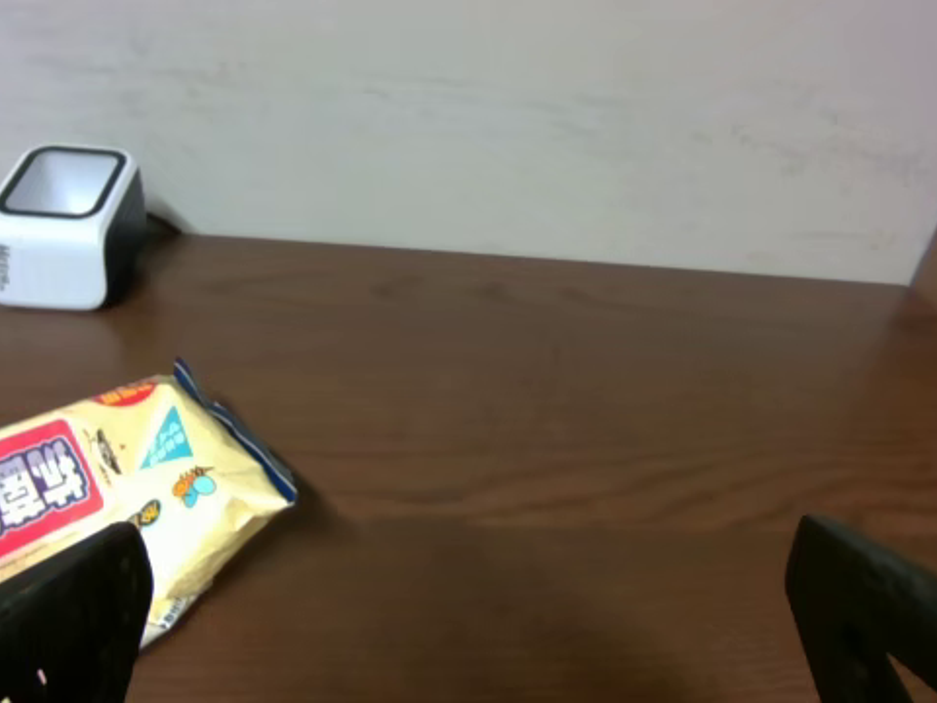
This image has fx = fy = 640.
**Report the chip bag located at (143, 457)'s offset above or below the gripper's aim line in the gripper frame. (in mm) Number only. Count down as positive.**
83

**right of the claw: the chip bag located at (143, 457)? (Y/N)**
N.

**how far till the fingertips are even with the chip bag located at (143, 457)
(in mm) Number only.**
153

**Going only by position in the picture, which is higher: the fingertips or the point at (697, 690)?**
The fingertips.

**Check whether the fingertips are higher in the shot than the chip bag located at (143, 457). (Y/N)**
N.

